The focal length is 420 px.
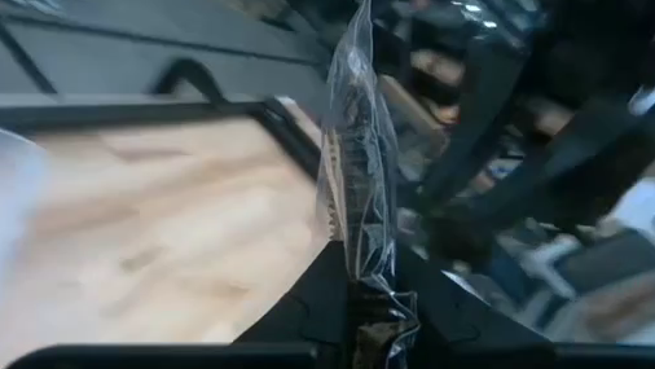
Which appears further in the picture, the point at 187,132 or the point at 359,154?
the point at 187,132

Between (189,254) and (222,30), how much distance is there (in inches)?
138.92

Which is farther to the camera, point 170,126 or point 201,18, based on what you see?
point 201,18

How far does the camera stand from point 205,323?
1.148 ft

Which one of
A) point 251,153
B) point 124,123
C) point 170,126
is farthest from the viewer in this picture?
point 251,153

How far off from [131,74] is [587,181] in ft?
7.897

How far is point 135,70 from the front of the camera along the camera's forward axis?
225.7 centimetres

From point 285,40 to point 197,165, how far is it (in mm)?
4451

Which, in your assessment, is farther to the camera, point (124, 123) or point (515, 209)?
point (124, 123)

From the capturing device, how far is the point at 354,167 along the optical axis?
0.091 m

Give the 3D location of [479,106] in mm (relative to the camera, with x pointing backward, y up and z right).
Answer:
(-188, 35, 69)

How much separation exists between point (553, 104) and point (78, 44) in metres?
2.405

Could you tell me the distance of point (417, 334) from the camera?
2.68 inches

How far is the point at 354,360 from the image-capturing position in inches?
2.86

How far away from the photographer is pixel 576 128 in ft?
0.568

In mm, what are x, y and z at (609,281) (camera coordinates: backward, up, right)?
(-1795, -421, 1221)

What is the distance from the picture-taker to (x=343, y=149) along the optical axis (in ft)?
0.306

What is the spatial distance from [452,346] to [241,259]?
39.4 centimetres

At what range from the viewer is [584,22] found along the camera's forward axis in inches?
7.12

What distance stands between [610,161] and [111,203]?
36.8 cm

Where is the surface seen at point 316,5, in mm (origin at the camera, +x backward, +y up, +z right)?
(-4597, 1962, -122)

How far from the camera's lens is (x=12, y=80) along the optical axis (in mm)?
1624

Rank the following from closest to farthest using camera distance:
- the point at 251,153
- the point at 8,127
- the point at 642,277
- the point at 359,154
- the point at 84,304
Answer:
the point at 359,154 < the point at 84,304 < the point at 8,127 < the point at 251,153 < the point at 642,277
